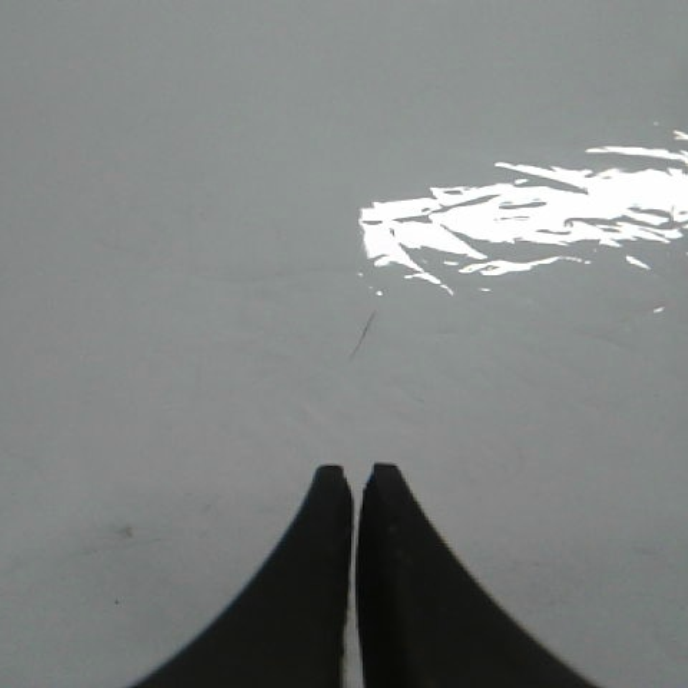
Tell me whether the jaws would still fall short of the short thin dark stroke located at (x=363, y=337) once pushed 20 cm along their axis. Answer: no
